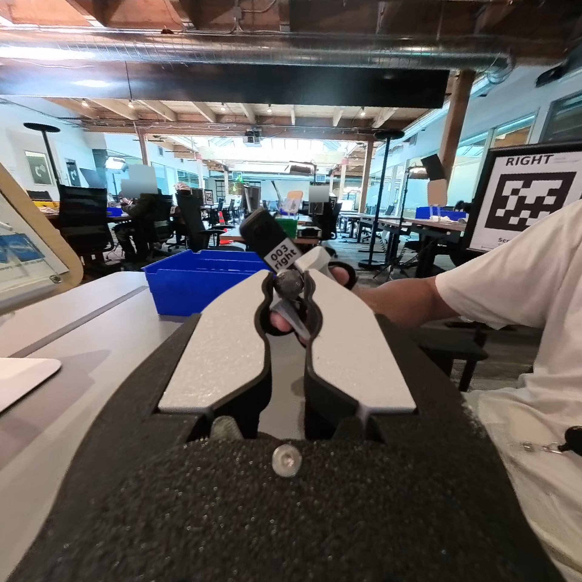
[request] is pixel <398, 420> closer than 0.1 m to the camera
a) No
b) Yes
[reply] b
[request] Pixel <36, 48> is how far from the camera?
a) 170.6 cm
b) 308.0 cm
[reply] b
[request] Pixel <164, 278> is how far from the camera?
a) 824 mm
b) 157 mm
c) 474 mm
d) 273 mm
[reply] c
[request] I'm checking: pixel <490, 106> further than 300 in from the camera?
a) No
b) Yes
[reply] a
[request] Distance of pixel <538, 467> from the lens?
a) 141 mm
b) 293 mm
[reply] b
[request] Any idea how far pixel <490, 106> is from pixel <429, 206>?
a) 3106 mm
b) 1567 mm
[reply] a
